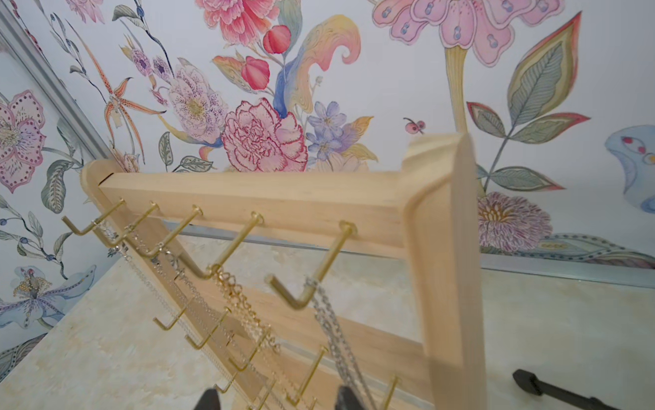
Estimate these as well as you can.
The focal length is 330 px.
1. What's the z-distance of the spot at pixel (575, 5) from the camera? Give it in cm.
~27.1 cm
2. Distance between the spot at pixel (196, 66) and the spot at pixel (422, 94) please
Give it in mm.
~297 mm
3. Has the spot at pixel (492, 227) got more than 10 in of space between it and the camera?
Yes
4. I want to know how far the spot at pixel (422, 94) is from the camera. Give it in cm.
~34.9 cm
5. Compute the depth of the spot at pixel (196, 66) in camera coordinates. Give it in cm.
~44.2 cm
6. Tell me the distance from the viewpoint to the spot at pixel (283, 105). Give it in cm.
~42.3 cm
